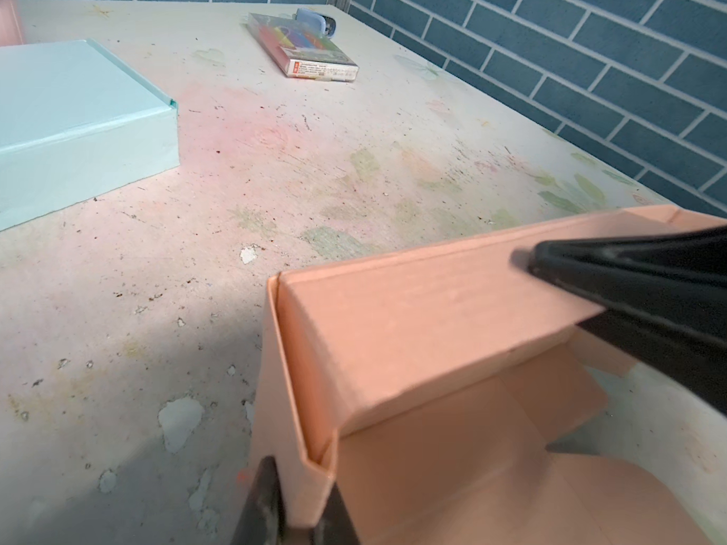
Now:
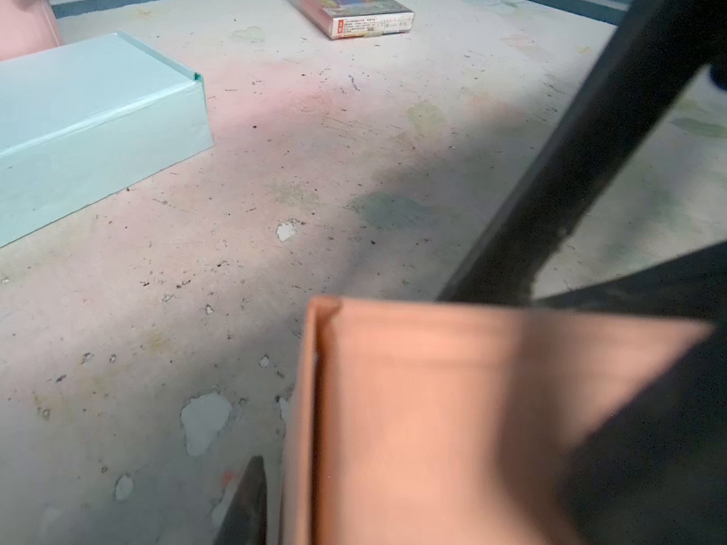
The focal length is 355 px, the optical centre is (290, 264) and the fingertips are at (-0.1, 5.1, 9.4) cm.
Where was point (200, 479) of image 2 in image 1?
[178, 471]
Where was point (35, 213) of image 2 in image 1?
out of view
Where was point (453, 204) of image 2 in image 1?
[384, 243]
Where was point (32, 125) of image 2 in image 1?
[7, 128]
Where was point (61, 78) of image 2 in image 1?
[33, 82]
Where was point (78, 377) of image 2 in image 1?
[56, 381]
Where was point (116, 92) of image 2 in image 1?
[93, 107]
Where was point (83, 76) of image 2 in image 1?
[56, 83]
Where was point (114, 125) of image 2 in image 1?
[91, 139]
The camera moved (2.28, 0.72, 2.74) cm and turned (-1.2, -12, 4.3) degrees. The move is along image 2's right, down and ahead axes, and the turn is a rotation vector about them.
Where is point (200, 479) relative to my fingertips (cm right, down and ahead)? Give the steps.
Same point in image 1: (178, 471)
Lens distortion: small
Without the rotation = (178, 471) rotated by (1.2, 12, -4.3) degrees = (271, 458)
Parallax in x = 271 − 200 = 71 px
Pixels from centre = 271 − 290 = -19 px
Depth = (focal length × move right − pixels from centre × move ahead) ÷ parallax = (355 × 2.28 − (-19) × 2.74) ÷ 71 = (809.4 − (-52.06)) ÷ 71 = 861.46 ÷ 71 = 12.1 cm
Right of the camera ≈ -3.1 cm
Down from the camera ≈ 6.8 cm
Offset = (right, down, depth) − fingertips = (-3.1, 6.8, 12.1) − (-0.1, 5.1, 9.4) = (-3.0, 1.7, 2.7) cm
Between the fingers? no
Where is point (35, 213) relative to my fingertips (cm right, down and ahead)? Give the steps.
Same point in image 1: out of view, so can't triangulate
Depth by eye ≈ 18.9 cm
Right of the camera = (x − centre x) × depth ÷ focal length = (35 − 290) × 18.9 ÷ 355 = -13.6 cm
Down from the camera = (y − centre y) × depth ÷ focal length = (213 − 264) × 18.9 ÷ 355 = -2.7 cm
Offset = (right, down, depth) − fingertips = (-13.6, -2.7, 18.9) − (-0.1, 5.1, 9.4) = (-13.5, -7.8, 9.5) cm
Between the fingers? no
